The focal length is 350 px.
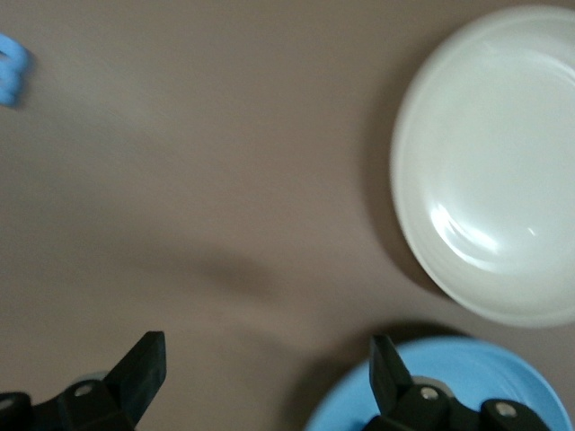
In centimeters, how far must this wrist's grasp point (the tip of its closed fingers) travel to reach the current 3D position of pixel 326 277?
8.0

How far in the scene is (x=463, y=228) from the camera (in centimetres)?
23.6

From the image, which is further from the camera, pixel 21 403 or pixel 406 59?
pixel 406 59

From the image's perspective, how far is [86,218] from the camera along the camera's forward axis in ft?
0.690

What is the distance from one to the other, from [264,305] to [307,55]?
164 millimetres

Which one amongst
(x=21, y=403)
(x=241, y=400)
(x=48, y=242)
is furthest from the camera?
(x=241, y=400)

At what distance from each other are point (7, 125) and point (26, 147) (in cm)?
1.6

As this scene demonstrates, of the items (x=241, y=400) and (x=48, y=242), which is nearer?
(x=48, y=242)

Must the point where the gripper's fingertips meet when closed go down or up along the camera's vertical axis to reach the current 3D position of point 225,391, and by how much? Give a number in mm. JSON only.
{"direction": "down", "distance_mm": 51}

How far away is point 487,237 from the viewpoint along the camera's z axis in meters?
0.239

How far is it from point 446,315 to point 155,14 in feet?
0.897

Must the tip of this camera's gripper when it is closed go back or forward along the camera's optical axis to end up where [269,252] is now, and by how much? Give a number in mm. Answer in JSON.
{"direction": "forward", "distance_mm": 62}

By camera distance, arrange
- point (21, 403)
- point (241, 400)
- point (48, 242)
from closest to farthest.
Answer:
point (21, 403)
point (48, 242)
point (241, 400)

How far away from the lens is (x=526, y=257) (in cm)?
23.9

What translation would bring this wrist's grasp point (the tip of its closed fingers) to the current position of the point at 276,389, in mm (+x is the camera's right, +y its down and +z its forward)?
(1, 51, 67)

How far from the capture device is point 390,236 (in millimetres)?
236

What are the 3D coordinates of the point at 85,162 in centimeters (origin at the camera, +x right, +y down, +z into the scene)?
(-12.3, -3.4, 20.8)

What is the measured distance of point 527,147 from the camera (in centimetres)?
23.9

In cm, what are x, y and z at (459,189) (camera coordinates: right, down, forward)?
(11.5, -2.0, 23.5)

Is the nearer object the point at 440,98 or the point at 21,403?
the point at 21,403

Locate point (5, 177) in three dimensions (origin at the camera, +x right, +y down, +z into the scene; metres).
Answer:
(-0.167, -0.025, 0.203)

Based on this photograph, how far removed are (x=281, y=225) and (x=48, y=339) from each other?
0.522 ft

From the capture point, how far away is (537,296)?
23.4cm

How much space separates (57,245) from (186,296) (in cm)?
8.3

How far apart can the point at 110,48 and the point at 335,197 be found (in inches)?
6.48

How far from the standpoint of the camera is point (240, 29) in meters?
0.216

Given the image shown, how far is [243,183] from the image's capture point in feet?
0.727
